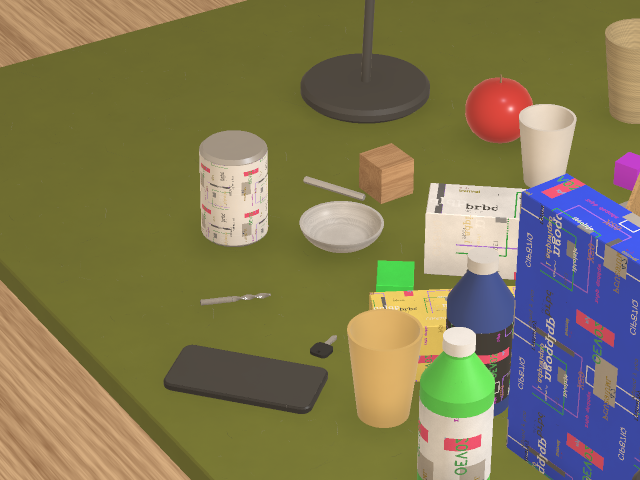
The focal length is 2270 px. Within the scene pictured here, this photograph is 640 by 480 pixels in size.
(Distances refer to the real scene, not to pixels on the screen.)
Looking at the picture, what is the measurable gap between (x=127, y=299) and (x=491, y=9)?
819 millimetres

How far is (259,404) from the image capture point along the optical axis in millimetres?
2233

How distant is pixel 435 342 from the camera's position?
7.380 ft

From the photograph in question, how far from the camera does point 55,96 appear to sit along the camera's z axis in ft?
9.128

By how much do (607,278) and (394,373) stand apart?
0.281 m

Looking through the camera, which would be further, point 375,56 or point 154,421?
point 375,56

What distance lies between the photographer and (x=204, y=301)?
2387 millimetres

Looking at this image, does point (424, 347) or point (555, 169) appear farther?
point (555, 169)

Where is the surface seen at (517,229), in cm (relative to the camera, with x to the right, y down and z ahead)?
(20.9, -1.1, 239.9)

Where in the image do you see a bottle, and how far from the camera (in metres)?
(456, 412), 2.053 metres

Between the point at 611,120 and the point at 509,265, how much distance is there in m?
0.386

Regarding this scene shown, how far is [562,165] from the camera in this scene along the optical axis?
8.465 ft

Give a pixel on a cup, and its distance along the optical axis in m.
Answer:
(384, 364), 2.157 m

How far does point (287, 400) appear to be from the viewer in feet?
7.323

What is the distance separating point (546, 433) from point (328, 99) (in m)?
0.741

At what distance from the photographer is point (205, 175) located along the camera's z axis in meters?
2.453

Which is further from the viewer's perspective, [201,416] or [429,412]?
[201,416]

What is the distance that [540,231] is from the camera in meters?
2.027

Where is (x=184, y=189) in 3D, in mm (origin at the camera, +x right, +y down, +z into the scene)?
(-155, -58, 2593)
